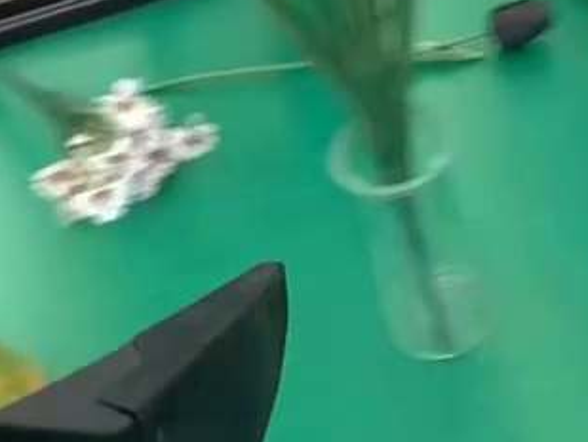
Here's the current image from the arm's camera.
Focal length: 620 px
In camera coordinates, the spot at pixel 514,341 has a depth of 31.1 cm.
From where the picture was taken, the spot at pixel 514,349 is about 30.9 cm away.
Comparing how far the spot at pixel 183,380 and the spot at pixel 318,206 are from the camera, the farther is the spot at pixel 318,206.
